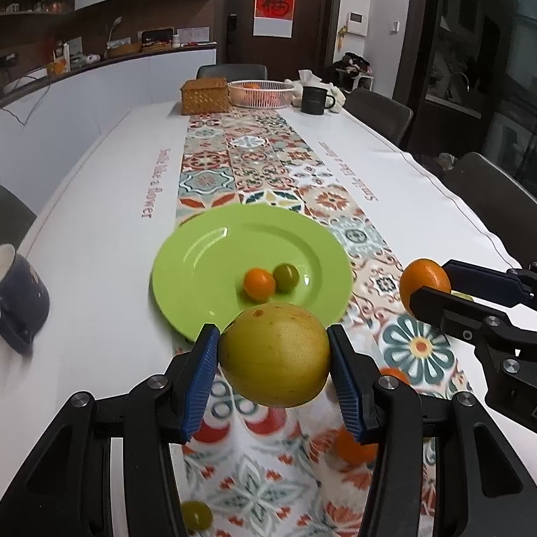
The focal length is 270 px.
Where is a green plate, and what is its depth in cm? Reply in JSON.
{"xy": [202, 263], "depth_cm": 30.9}
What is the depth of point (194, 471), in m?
0.161
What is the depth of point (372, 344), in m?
0.254
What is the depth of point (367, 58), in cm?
172.4
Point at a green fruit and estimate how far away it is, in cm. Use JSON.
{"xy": [274, 353], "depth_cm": 9.4}
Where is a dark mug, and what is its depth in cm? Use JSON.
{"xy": [316, 97], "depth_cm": 79.8}
